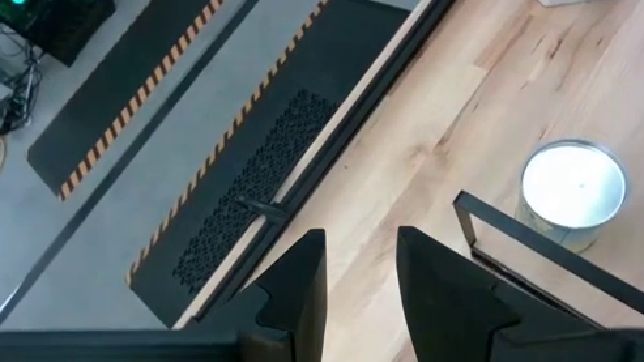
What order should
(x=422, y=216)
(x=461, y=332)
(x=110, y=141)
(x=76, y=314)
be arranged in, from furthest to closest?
(x=110, y=141) > (x=76, y=314) > (x=422, y=216) > (x=461, y=332)

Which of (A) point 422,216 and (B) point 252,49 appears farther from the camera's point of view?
(B) point 252,49

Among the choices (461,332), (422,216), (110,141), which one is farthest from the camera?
(110,141)

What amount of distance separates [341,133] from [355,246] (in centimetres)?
14.3

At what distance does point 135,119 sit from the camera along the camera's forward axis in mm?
2075

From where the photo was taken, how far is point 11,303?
6.307 ft

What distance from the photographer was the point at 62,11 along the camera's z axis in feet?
7.617

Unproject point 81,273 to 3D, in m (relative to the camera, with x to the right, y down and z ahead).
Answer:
(-1.051, 0.404, 1.842)

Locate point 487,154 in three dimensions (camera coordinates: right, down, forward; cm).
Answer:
(18.6, -3.0, 47.4)

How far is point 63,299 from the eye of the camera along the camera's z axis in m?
1.823

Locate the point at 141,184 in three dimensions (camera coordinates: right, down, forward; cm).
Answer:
(-81.1, 1.6, 189.8)

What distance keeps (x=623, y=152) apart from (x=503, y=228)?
0.206 m

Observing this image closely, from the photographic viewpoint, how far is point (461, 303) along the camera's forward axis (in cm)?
6.8

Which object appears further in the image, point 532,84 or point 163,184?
point 163,184

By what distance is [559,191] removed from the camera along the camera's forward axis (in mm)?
302

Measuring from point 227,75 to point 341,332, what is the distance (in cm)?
168.3

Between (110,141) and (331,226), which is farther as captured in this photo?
(110,141)

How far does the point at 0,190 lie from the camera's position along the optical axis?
7.488ft

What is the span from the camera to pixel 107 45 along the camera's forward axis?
2.392 m

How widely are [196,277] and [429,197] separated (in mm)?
580

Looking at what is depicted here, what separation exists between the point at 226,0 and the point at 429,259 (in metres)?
2.331

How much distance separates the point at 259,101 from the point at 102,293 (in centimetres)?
103.5

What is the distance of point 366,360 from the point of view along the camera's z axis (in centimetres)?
44.2
